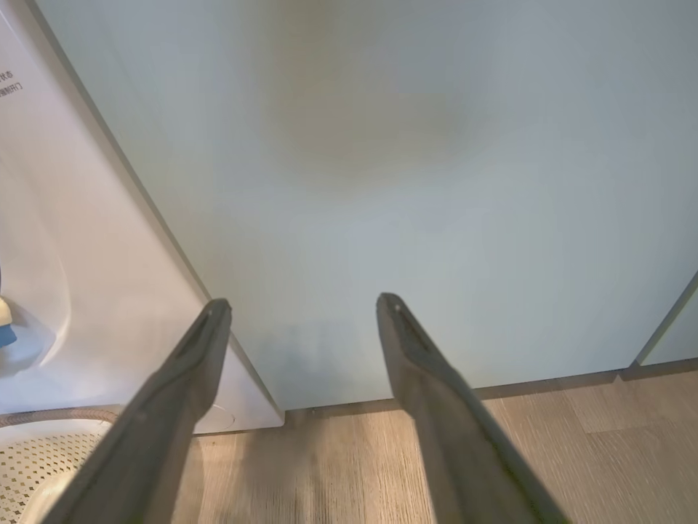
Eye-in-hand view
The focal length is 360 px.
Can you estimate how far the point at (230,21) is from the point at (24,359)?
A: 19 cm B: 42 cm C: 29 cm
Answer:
B
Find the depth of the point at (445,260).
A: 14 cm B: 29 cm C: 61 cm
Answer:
B
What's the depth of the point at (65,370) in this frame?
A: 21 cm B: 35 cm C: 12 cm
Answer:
B
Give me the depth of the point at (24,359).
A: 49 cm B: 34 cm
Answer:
B
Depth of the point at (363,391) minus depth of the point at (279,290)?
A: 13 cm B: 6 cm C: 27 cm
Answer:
A
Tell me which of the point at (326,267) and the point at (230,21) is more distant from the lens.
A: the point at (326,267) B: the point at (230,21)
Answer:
A
